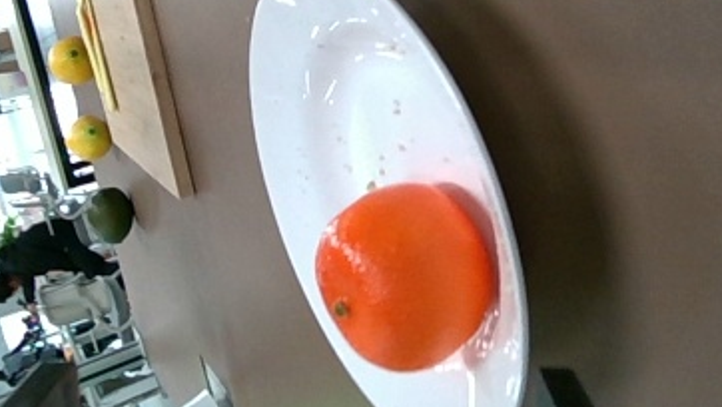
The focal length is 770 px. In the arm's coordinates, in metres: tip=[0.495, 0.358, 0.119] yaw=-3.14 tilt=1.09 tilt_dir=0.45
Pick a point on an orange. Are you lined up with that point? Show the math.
Orange: at (405, 278)
Going straight down, the gripper lands at: (690, 205)
Gap right in the image ≈ -0.074 m
Gap up in the image ≈ -0.063 m
Image right, in the arm's axes = (cos(yaw), sin(yaw)) = (cos(-3.14), sin(-3.14)) = (-1.000, -0.002)
Image up, in the arm's axes = (-sin(yaw), cos(yaw)) = (0.002, -1.000)
Move = gap right × image right + gap up × image up = -0.074 × (-1.000, -0.002) + (-0.063) × (0.002, -1.000) = (0.074, 0.063) m
Goal = tip + move = (0.495, 0.358) + (0.074, 0.063) = (0.569, 0.421) m
Length of the move = √(0.074² + 0.063²) = 0.097 m
Lined up (within 0.02 m)? 0.097 ≥ 0.02, so no
